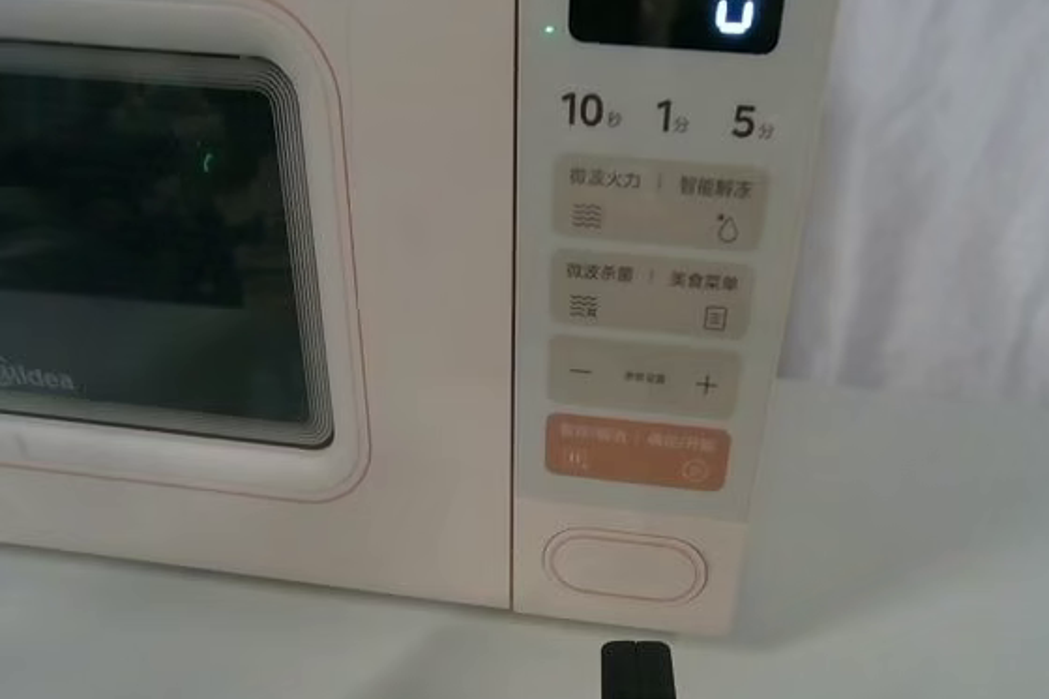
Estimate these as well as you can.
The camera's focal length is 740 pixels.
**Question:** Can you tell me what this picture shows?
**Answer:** A pale pink microwave with a dark door window and a control panel labelled in Chinese sits on a white surface, with a dark gripper tip at the bottom edge.

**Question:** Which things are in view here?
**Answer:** A pale pink microwave, a white surface, a whitish cloth-like backdrop and a black gripper tip.

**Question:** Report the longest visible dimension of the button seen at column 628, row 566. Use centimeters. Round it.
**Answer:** roughly 6 centimetres

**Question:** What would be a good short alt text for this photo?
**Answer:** Pale pink microwave and its control panel

